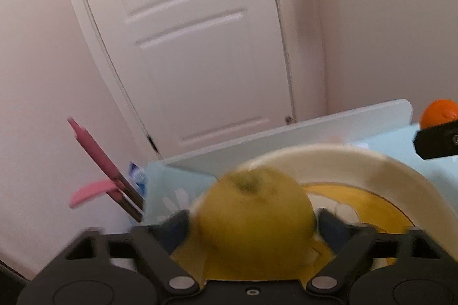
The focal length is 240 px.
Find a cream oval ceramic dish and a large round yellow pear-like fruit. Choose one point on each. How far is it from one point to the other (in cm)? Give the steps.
Cream oval ceramic dish: pixel (370, 173), depth ≈ 17.7 cm
Large round yellow pear-like fruit: pixel (255, 218), depth ≈ 11.9 cm
Difference in the image plane ≈ 9.4 cm
Depth difference = 17.7 - 11.9 = 5.8 cm
Total distance = sqrt(difference in the image plane^2 + depth difference^2) = sqrt(9.4^2 + 5.8^2) = 11.0 cm
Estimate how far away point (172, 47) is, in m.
0.904
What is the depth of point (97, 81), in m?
0.847
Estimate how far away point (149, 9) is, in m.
0.772
